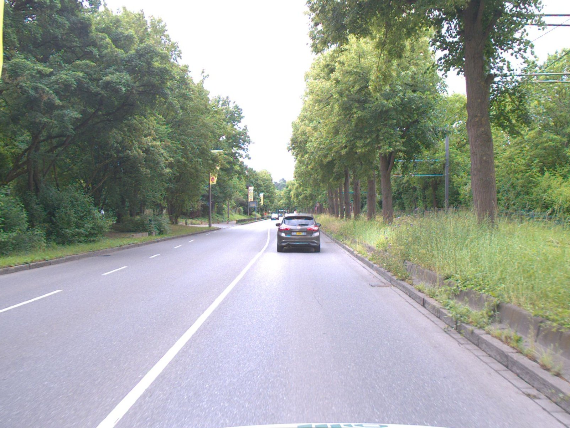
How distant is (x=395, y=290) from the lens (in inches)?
461

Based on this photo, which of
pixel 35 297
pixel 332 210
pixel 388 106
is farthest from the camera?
pixel 332 210

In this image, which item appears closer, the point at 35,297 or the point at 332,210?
the point at 35,297

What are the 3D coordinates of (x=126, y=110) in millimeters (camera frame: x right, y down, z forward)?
(-6677, -4153, 24648)

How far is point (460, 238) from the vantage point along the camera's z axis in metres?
11.0

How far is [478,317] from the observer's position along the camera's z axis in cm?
728

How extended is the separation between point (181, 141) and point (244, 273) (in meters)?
26.2

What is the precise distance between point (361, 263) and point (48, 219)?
1513 centimetres

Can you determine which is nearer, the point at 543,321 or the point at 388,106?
the point at 543,321

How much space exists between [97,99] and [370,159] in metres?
16.6

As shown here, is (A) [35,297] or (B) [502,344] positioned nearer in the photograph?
(B) [502,344]

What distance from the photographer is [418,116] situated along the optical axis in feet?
91.6

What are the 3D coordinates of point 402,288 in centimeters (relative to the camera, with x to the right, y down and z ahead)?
(246, 149, 1200)

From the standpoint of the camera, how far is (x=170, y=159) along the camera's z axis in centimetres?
3846

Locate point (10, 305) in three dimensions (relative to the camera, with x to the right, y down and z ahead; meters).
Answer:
(-4.75, 1.50, 10.23)

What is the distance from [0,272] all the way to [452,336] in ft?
42.2

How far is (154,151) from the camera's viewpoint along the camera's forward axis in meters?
33.1

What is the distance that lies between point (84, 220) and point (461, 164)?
5167 centimetres

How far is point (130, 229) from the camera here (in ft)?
126

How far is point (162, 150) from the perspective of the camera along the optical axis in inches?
1365

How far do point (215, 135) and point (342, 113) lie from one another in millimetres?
21731

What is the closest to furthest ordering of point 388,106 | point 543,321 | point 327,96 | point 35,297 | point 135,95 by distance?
point 543,321
point 35,297
point 135,95
point 388,106
point 327,96

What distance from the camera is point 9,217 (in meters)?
19.9
